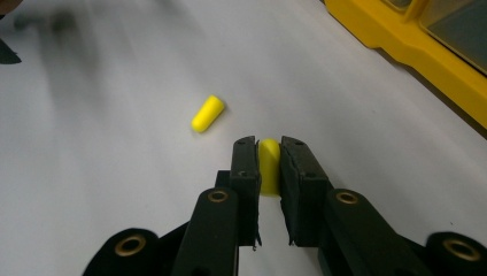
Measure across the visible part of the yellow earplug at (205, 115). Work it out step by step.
True size ≈ 2.5 cm
Edges: (194, 130), (218, 99)
Apparent size = sqrt((218 - 194)^2 + (130 - 99)^2) = 39 px
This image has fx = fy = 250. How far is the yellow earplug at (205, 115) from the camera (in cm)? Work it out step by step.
Distance from the camera = focal length * true size / apparent size = 250 * 2.5 / 39 = 16.0 cm
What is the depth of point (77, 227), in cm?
14.8
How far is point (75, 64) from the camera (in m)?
0.212
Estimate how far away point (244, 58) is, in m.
0.192
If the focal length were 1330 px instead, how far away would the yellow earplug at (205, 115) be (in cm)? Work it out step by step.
Distance from the camera = focal length * true size / apparent size = 1330 * 2.5 / 39 = 85.3 cm
